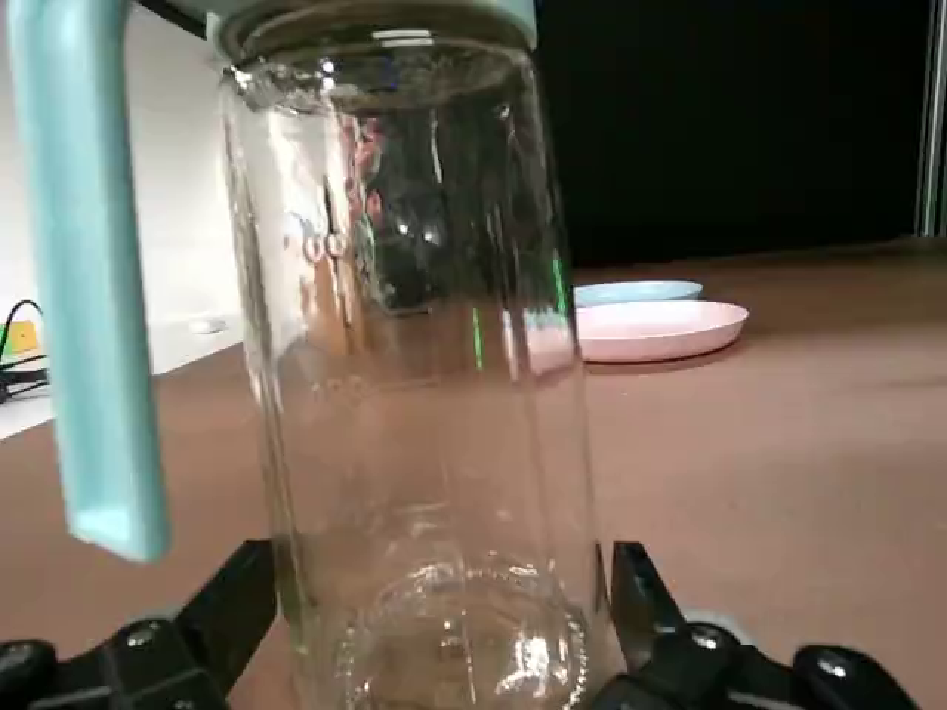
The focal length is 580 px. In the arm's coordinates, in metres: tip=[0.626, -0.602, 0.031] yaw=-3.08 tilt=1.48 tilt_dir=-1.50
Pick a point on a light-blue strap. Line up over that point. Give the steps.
Light-blue strap: at (89, 281)
Where the gripper would land: (460, 647)
Error right in the picture: about -0.030 m
Error up in the picture: about -0.069 m (as if seen from straight overhead; perspective puts the point's pixel above the landing spot)
Picture right, in the arm's axes = (cos(yaw), sin(yaw)) = (cos(-3.08), sin(-3.08)) = (-0.998, -0.062)
Picture up, in the arm's axes = (-sin(yaw), cos(yaw)) = (0.062, -0.998)
Move = error right * picture right + error up * picture up = -0.030 * (-0.998, -0.062) + (-0.069) * (0.062, -0.998) = (0.026, 0.071) m
Goal = tip + move = (0.626, -0.602) + (0.026, 0.071) = (0.652, -0.531) m
Distance to move = sqrt(0.026^2 + 0.071^2) = 0.076 m
Lined up to begin with (within 0.02 m)? 0.076 >= 0.02, so no
